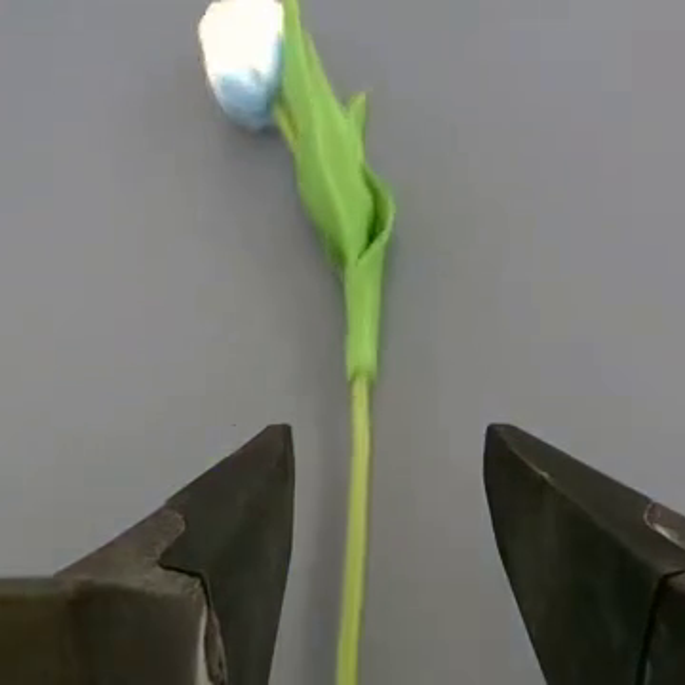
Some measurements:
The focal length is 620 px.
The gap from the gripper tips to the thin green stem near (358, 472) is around 43 millimeters.
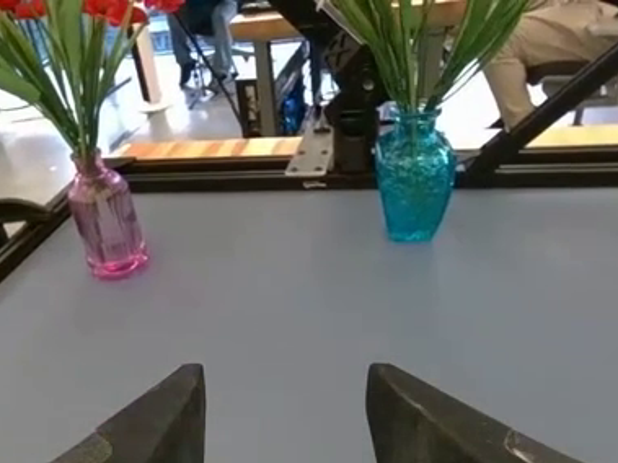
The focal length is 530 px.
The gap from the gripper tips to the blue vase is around 421 millimeters.
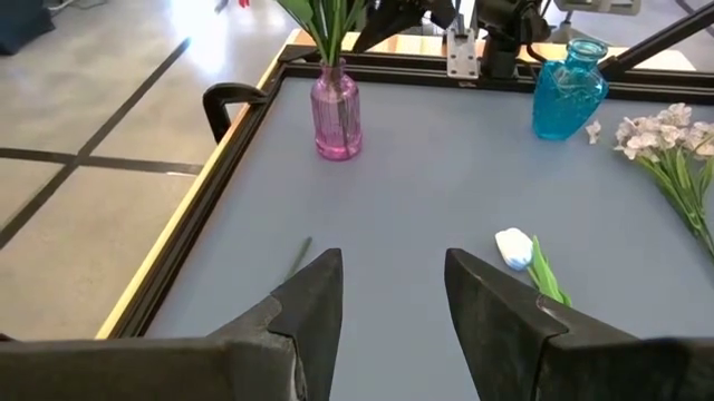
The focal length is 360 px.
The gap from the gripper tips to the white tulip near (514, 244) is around 298 millimeters.
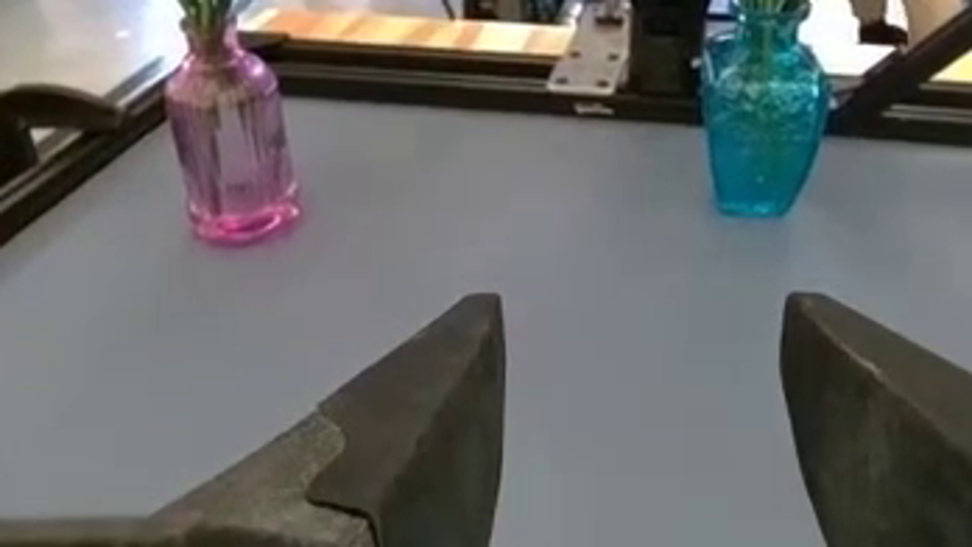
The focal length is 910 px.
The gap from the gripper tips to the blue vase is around 407 millimeters.
